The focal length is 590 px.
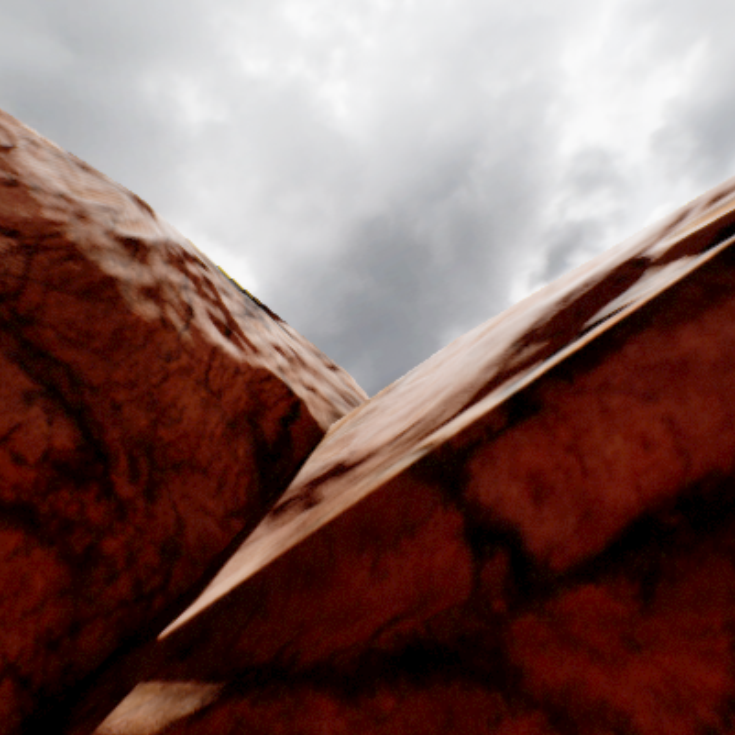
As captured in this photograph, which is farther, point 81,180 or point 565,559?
point 81,180

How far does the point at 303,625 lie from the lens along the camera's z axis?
13.6 ft

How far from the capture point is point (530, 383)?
417 centimetres

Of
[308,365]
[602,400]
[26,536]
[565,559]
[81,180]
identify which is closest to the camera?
[565,559]

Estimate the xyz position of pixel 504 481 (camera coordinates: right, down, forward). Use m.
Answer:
(0.88, 0.71, 3.91)

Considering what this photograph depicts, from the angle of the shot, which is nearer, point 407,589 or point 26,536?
point 407,589

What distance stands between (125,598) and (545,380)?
13.1 feet

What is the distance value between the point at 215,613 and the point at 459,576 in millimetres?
1957

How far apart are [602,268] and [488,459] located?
282 cm

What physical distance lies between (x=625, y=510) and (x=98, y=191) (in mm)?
7082

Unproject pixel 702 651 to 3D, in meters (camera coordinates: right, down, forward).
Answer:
(1.60, 1.34, 3.01)

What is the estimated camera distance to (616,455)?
11.9ft

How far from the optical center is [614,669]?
3.12m

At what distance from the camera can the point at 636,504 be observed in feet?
11.3

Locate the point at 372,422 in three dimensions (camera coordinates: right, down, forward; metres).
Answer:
(0.06, 0.61, 6.88)

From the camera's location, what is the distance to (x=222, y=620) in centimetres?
449

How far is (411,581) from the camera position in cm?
390

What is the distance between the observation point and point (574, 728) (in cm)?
307

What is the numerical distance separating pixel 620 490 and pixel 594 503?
0.53 feet

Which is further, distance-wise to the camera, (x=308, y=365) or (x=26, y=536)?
(x=308, y=365)

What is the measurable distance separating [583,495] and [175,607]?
3.63m

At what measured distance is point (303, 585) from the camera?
14.1 ft

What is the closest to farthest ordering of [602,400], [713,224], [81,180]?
[602,400] → [713,224] → [81,180]
